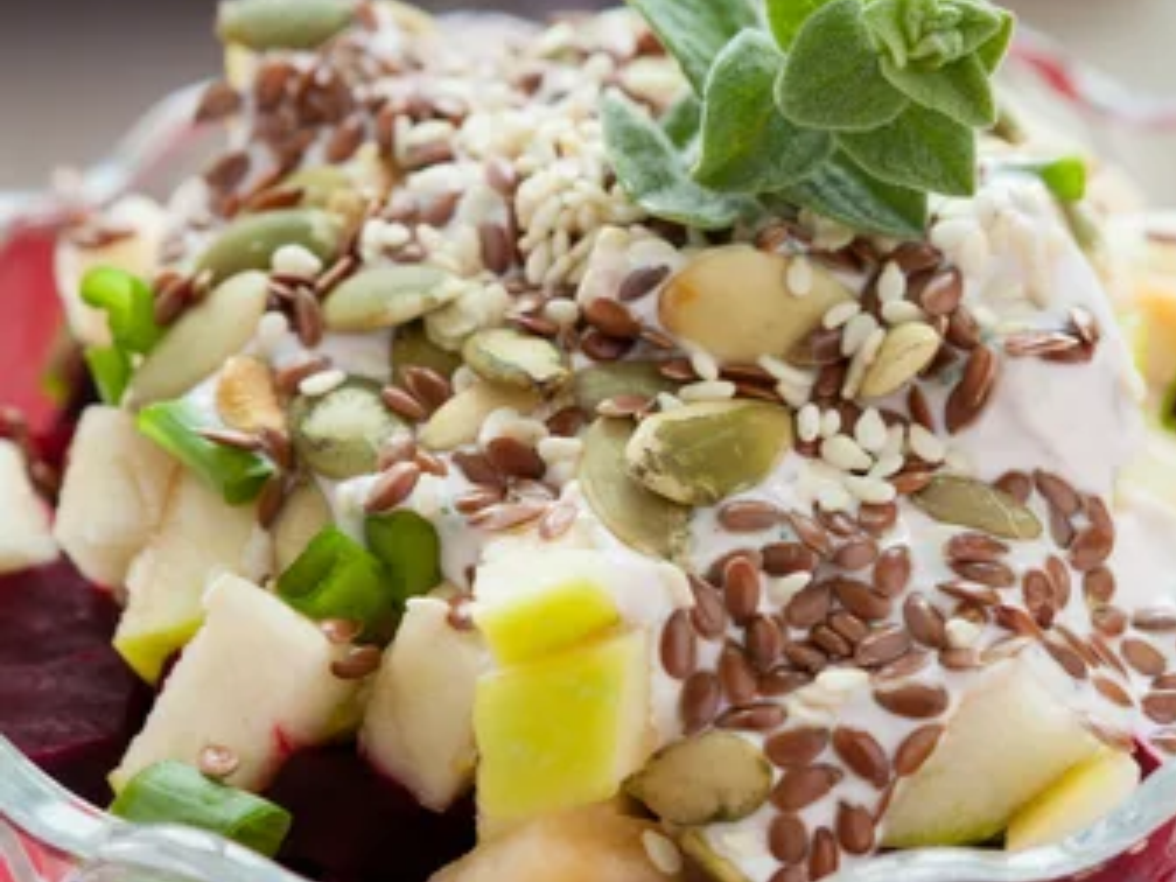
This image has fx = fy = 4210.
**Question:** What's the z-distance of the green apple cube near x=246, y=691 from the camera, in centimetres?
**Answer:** 30.3 cm

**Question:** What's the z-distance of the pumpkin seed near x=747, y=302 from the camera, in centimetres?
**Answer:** 31.0 cm

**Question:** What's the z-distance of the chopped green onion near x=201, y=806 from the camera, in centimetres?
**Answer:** 30.0 cm

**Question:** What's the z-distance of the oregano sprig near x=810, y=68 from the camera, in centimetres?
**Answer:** 30.5 cm

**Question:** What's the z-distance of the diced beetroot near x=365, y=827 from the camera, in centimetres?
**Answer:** 30.6 cm

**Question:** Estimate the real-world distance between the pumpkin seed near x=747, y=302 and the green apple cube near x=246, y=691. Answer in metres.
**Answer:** 0.046 m

